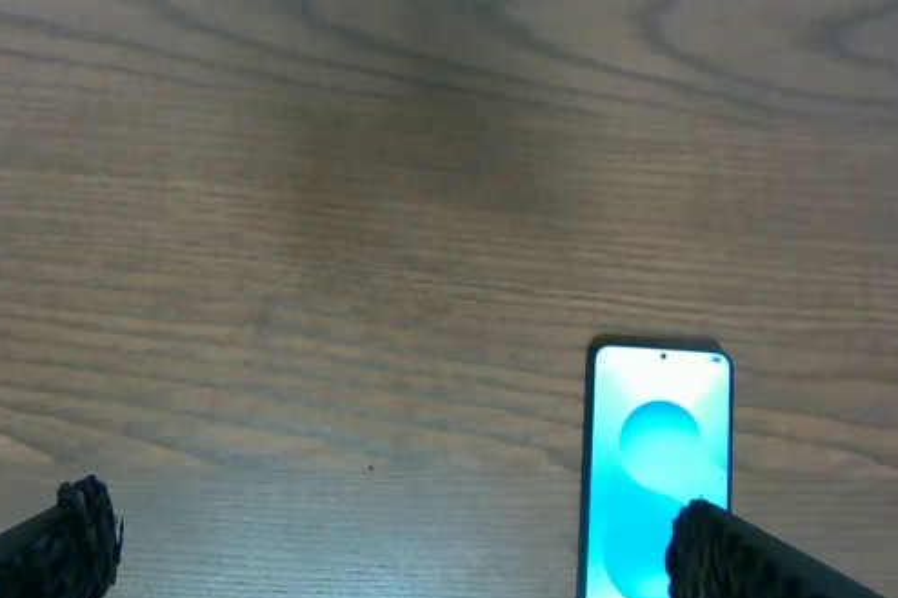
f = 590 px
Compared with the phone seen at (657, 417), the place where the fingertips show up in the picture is lower.
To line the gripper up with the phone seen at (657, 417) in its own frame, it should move 13.4 cm right and 9.9 cm down.
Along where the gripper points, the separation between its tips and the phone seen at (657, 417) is 17.7 cm.
